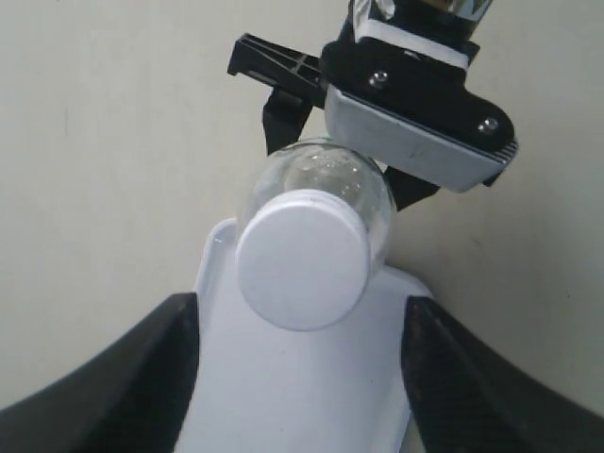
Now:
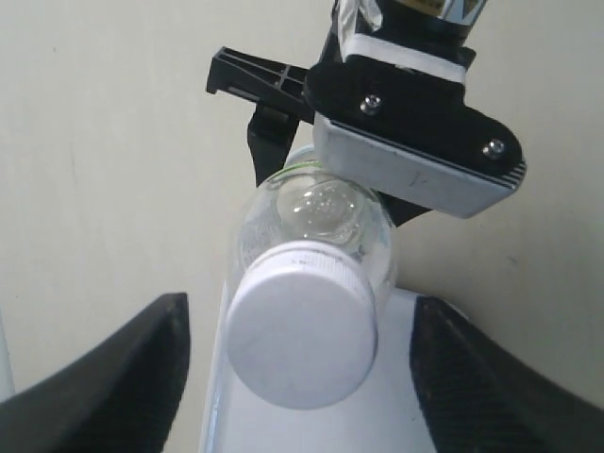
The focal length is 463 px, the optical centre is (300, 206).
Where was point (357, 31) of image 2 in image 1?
[370, 17]
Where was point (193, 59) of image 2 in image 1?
[210, 48]
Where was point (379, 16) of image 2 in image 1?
[392, 6]
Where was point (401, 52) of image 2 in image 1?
[410, 38]
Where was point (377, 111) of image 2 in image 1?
[385, 86]
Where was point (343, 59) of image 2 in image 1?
[356, 40]
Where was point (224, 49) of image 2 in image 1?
[246, 35]
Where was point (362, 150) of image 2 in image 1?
[369, 121]
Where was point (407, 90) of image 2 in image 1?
[413, 69]
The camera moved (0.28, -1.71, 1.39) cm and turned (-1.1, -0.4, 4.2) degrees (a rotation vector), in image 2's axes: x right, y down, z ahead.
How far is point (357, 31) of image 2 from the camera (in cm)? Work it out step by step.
In image 1: (370, 17)
Lens distortion: small
Without the rotation = (370, 17) rotated by (1.1, 0.4, -4.2) degrees = (359, 2)
Parallax in y = 2 - 31 = -29 px
Pixels from centre = 2 - 206 = -204 px
Depth = (focal length * move down - pixels from centre * move ahead) / parallax = (463 * (-1.71) - (-204) * 1.39) / (-29) = (-791.73 - (-283.56)) / (-29) = -508.17 / (-29) = 17.5 cm
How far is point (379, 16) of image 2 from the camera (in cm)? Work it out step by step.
In image 1: (392, 6)
Lens distortion: small
Without the rotation = (392, 6) rotated by (1.1, 0.4, -4.2) degrees = (381, -11)
Parallax in y = -11 - 16 = -27 px
Pixels from centre = -11 - 206 = -217 px
Depth = (focal length * move down - pixels from centre * move ahead) / parallax = (463 * (-1.71) - (-217) * 1.39) / (-27) = (-791.73 - (-301.63)) / (-27) = -490.1 / (-27) = 18.2 cm
